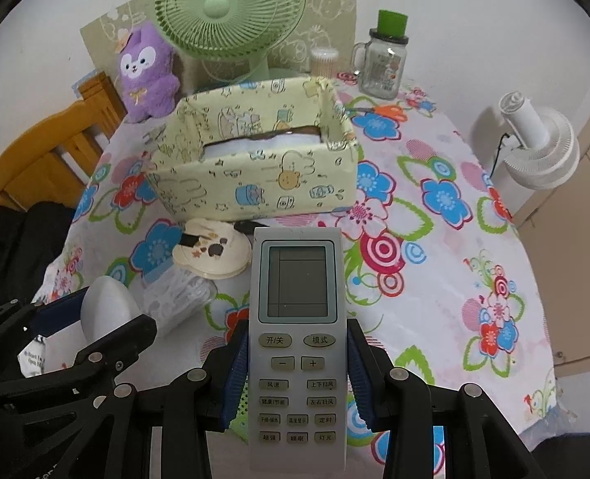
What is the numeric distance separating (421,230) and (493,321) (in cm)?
13.9

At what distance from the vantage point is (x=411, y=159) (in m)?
0.33

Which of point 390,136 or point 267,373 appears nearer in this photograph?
point 267,373

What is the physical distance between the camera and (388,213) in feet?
0.93

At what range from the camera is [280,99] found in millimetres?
294

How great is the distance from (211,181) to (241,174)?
0.03 m

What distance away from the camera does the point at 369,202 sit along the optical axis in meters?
0.29

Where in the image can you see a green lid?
(392,24)

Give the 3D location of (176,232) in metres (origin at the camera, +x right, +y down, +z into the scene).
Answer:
(-0.143, -0.010, 0.283)

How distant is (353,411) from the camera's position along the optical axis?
0.597ft

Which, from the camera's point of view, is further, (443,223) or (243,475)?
(443,223)

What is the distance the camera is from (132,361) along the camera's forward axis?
91 mm

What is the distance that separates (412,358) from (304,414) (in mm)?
163

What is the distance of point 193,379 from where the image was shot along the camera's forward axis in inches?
2.71

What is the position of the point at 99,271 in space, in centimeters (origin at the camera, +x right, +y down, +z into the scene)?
(-25.9, 3.5, 26.3)

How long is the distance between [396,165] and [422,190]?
0.171ft

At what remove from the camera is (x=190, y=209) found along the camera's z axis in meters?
0.25

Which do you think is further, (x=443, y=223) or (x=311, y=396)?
(x=443, y=223)
